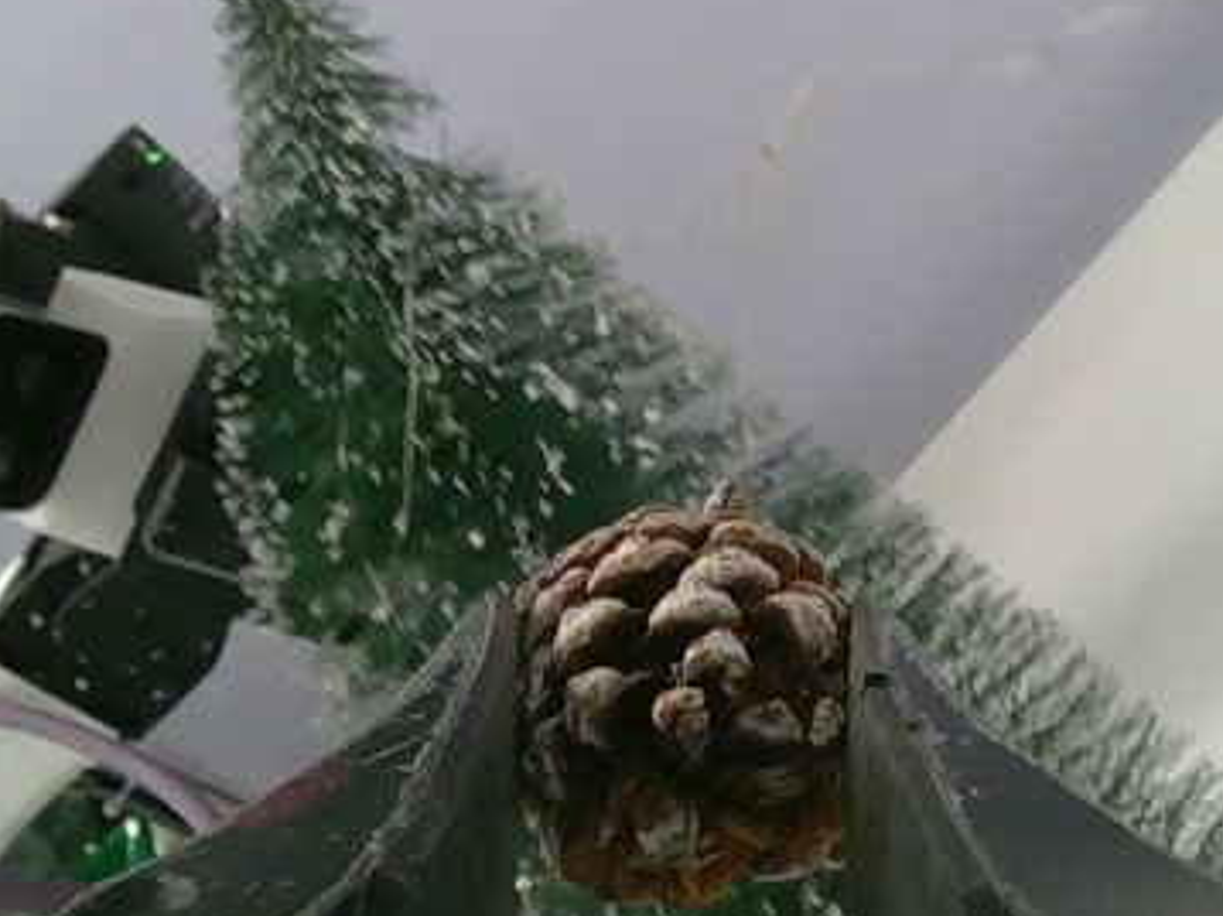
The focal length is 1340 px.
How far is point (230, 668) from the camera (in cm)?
78.6
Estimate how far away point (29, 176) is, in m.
0.65
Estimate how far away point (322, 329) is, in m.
0.20
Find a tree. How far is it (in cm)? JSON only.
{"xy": [452, 394], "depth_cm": 19.3}
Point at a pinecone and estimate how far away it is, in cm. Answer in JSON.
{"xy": [681, 634], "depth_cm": 13.7}
